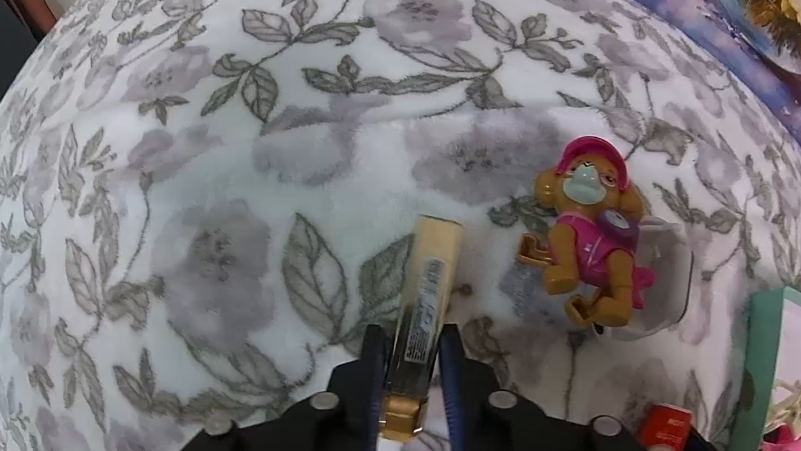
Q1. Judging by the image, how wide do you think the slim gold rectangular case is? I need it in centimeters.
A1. 1.5 cm

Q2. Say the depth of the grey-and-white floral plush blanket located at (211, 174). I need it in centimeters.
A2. 14.0 cm

